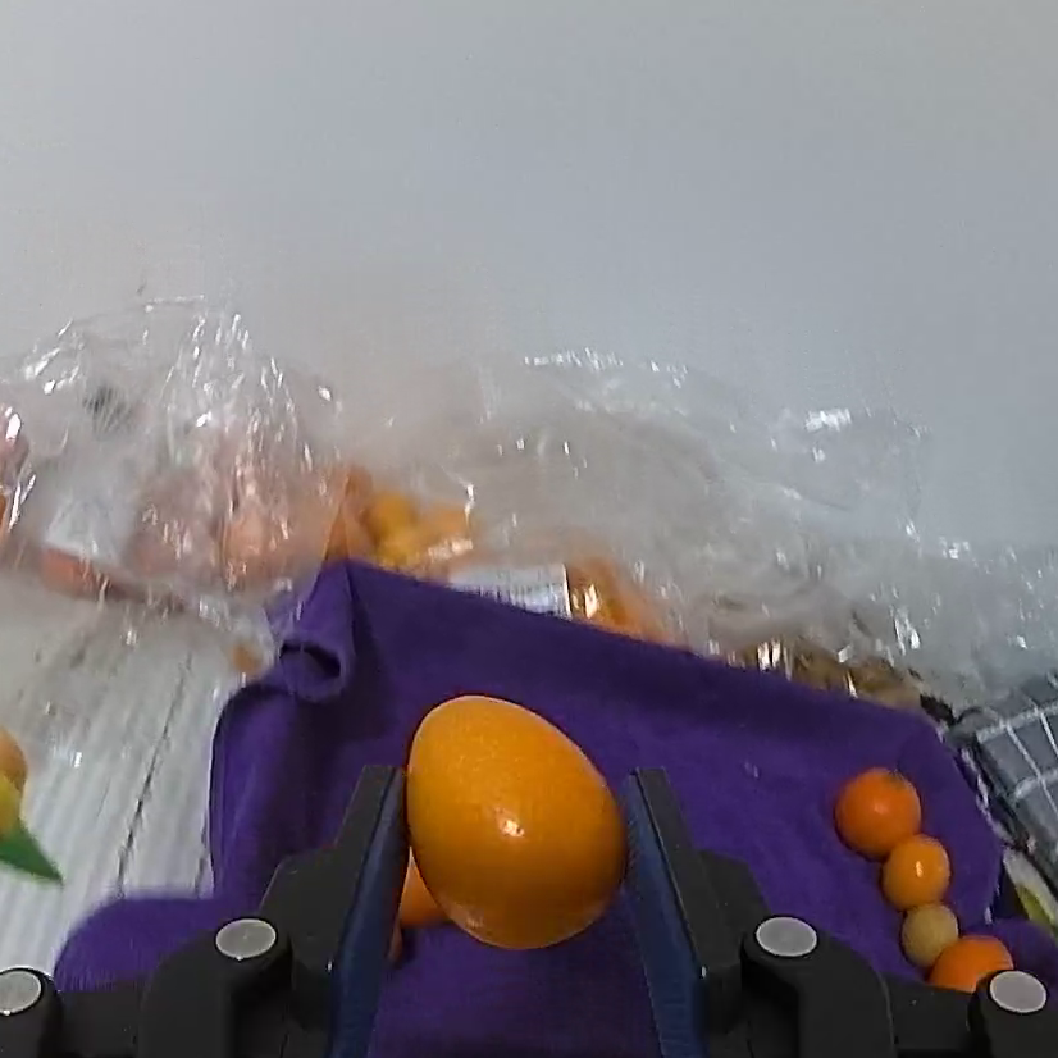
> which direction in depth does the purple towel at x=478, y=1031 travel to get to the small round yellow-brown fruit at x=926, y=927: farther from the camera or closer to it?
Farther.
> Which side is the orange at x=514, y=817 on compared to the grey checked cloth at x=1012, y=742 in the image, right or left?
Left.
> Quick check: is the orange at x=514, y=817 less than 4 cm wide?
Yes.
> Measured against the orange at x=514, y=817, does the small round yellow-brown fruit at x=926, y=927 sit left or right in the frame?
Right.
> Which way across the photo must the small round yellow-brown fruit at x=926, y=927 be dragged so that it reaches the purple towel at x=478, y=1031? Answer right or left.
Left.
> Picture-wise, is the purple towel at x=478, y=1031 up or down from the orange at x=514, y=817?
Down.
